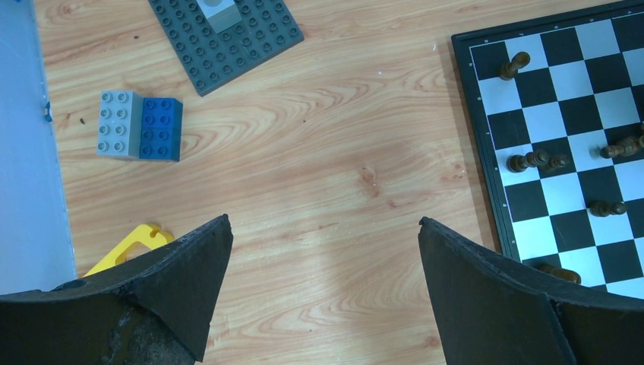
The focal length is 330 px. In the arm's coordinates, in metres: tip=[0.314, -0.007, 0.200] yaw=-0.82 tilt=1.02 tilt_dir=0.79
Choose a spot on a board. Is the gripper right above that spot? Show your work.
Board: at (566, 108)
Where the gripper would land: (338, 226)
Gap right in the image ≈ 0.223 m
Gap up in the image ≈ 0.116 m
Image right, in the arm's axes = (cos(yaw), sin(yaw)) = (cos(-0.82), sin(-0.82)) = (0.682, -0.731)
Image up, in the arm's axes = (-sin(yaw), cos(yaw)) = (0.731, 0.682)
Move = gap right × image right + gap up × image up = 0.223 × (0.682, -0.731) + 0.116 × (0.731, 0.682) = (0.237, -0.084) m
New position = tip + move = (0.314, -0.007) + (0.237, -0.084) = (0.551, -0.091) m
Distance to move = √(0.237² + (-0.084)²) = 0.251 m
Lined up (within 0.02 m)? 0.251 ≥ 0.02, so no
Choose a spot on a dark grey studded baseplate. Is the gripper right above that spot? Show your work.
Dark grey studded baseplate: at (218, 56)
Where the gripper would land: (338, 226)
Gap right in the image ≈ -0.128 m
Gap up in the image ≈ 0.178 m
Image right, in the arm's axes = (cos(yaw), sin(yaw)) = (cos(-0.82), sin(-0.82)) = (0.682, -0.731)
Image up, in the arm's axes = (-sin(yaw), cos(yaw)) = (0.731, 0.682)
Move = gap right × image right + gap up × image up = -0.128 × (0.682, -0.731) + 0.178 × (0.731, 0.682) = (0.043, 0.215) m
New position = tip + move = (0.314, -0.007) + (0.043, 0.215) = (0.357, 0.208) m
Distance to move = √(0.043² + 0.215²) = 0.219 m
Lined up (within 0.02 m)? 0.219 ≥ 0.02, so no
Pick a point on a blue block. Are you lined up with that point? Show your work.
Blue block: at (159, 138)
Where the gripper would land: (338, 226)
Gap right in the image ≈ -0.178 m
Gap up in the image ≈ 0.086 m
Image right, in the arm's axes = (cos(yaw), sin(yaw)) = (cos(-0.82), sin(-0.82)) = (0.682, -0.731)
Image up, in the arm's axes = (-sin(yaw), cos(yaw)) = (0.731, 0.682)
Move = gap right × image right + gap up × image up = -0.178 × (0.682, -0.731) + 0.086 × (0.731, 0.682) = (-0.059, 0.189) m
New position = tip + move = (0.314, -0.007) + (-0.059, 0.189) = (0.255, 0.182) m
Distance to move = √((-0.059)² + 0.189²) = 0.198 m
Lined up (within 0.02 m)? 0.198 ≥ 0.02, so no
